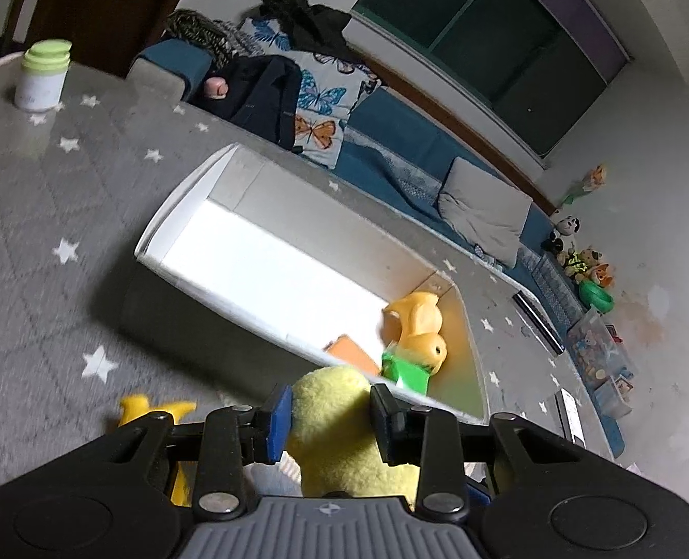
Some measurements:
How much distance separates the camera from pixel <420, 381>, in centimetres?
32 centimetres or so.

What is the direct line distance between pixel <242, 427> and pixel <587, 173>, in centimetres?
309 centimetres or so.

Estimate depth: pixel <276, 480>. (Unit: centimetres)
22 centimetres, roughly.

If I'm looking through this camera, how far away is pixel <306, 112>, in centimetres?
It's about 148 centimetres away.

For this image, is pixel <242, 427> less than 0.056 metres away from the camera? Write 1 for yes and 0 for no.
0

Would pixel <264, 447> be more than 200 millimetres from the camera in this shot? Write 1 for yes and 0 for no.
0

